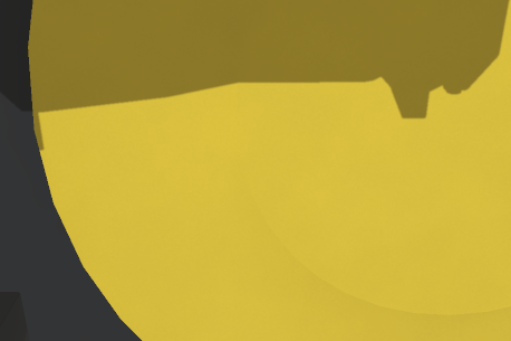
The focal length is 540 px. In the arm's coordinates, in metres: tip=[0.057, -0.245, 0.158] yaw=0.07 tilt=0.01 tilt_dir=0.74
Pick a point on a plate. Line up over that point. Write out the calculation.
Plate: at (300, 145)
Where the gripper would land: (274, 178)
Error right in the image ~ 0.009 m
Error up in the image ~ 0.011 m
Image right, in the arm's axes = (cos(yaw), sin(yaw)) = (cos(0.07), sin(0.07)) = (0.998, 0.070)
Image up, in the arm's axes = (-sin(yaw), cos(yaw)) = (-0.070, 0.998)
Move = error right * image right + error up * image up = 0.009 * (0.998, 0.070) + 0.011 * (-0.070, 0.998) = (0.008, 0.012) m
Goal = tip + move = (0.057, -0.245) + (0.008, 0.012) = (0.065, -0.233) m
Distance to move = sqrt(0.008**2 + 0.012**2) = 0.014 m
Lined up already (within 0.02 m)? 0.014 < 0.02, so yes
